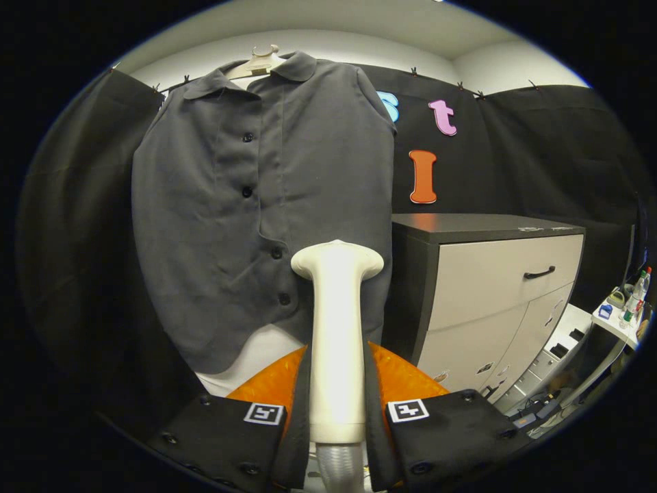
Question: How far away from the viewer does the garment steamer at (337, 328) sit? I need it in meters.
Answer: 0.129 m.

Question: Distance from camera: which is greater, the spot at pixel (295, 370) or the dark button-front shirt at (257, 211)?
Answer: The dark button-front shirt at (257, 211).

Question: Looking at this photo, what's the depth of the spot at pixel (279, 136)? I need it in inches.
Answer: 12.1 in.

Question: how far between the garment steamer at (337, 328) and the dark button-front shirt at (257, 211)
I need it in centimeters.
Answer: 23.7 cm.

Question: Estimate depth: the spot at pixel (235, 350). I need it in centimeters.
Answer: 32.6 cm.

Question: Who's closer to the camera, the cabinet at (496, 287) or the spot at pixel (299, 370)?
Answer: The spot at pixel (299, 370).

